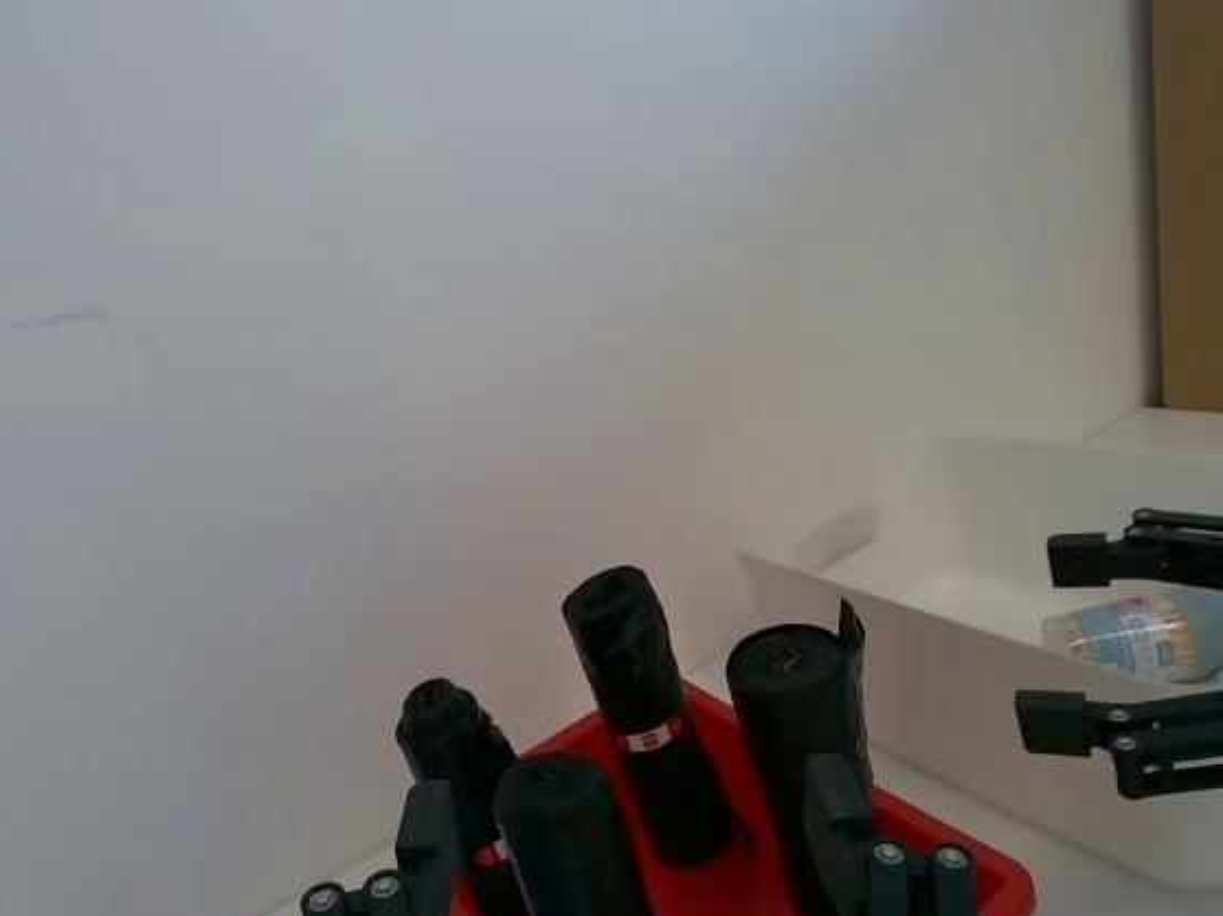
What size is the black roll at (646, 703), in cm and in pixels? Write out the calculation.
True size ≈ 16.1 cm
Opposite edges: (598, 573), (704, 860)
Size in pixels = sqrt((704 - 598)^2 + (860 - 573)^2) = 306 px
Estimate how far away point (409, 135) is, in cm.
47.5
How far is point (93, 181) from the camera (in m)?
0.41
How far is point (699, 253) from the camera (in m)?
0.58
